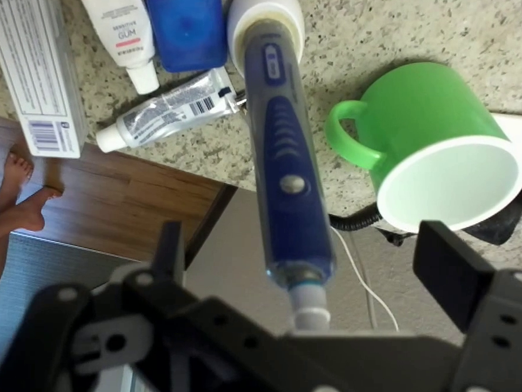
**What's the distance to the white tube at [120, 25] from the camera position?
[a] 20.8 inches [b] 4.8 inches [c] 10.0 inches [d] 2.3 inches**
[c] 10.0 inches

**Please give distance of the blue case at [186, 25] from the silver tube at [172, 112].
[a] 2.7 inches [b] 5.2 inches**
[a] 2.7 inches

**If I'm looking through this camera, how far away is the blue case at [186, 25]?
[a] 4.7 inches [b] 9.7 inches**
[b] 9.7 inches

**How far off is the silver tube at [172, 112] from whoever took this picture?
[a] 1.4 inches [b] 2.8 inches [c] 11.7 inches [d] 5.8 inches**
[c] 11.7 inches

